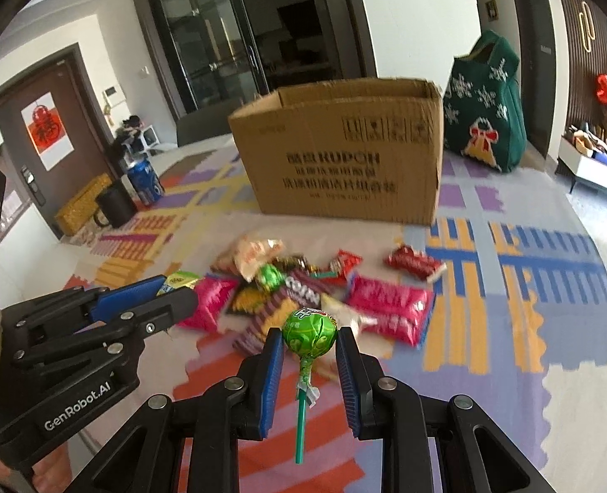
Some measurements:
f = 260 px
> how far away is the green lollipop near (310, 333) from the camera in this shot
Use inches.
4.2 in.
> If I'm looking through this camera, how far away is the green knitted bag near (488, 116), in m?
0.289 m.
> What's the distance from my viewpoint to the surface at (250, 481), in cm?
12.6 cm.
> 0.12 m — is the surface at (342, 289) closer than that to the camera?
No.
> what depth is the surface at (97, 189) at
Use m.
0.705 m.
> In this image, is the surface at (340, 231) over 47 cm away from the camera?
No.
